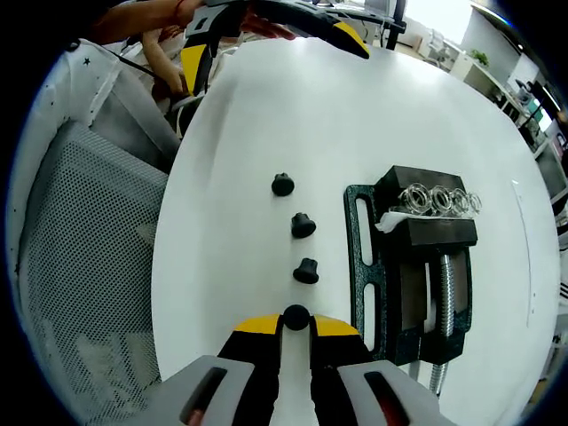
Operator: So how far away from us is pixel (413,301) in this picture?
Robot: 0.10 meters.
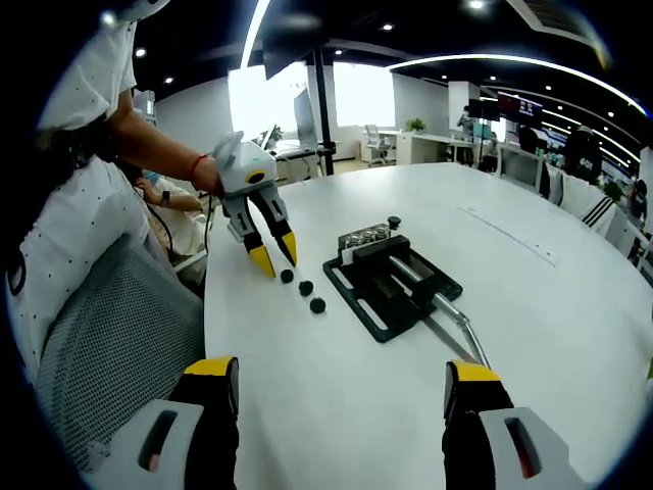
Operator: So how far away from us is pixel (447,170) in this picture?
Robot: 0.80 meters.
